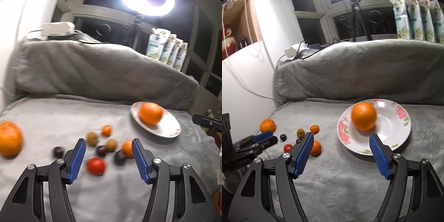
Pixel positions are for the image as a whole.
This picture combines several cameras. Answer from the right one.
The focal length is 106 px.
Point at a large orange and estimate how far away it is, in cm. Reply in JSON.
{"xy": [363, 115], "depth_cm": 22.1}
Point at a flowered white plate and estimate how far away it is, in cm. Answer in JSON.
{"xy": [400, 129], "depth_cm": 21.0}
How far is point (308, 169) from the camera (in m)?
0.205
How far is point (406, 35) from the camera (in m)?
0.282
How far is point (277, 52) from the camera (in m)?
0.448
